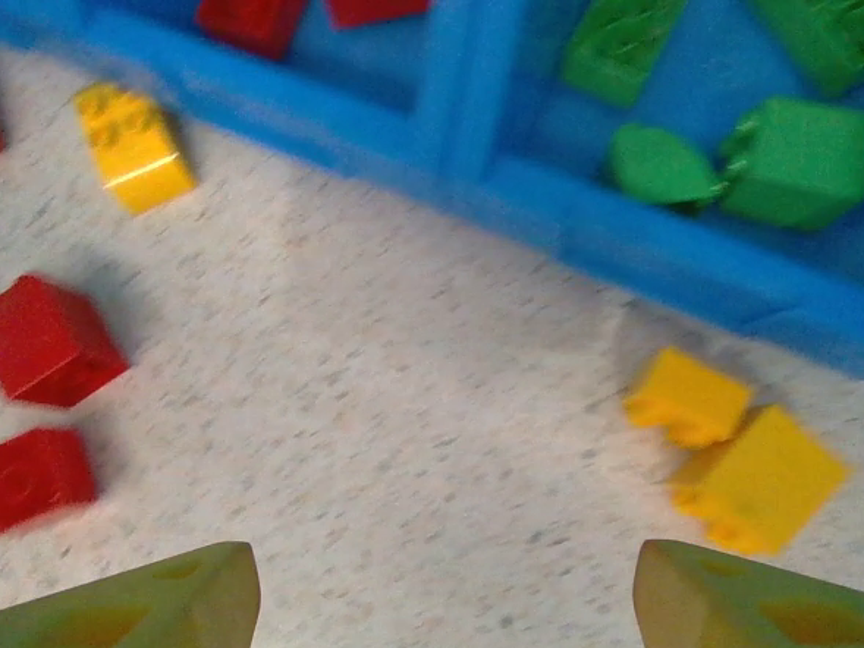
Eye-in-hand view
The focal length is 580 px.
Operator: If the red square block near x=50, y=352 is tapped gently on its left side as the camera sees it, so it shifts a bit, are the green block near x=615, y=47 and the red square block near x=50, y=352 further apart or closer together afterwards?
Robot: closer together
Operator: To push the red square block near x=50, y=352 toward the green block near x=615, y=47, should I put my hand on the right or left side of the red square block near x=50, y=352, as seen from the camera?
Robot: left
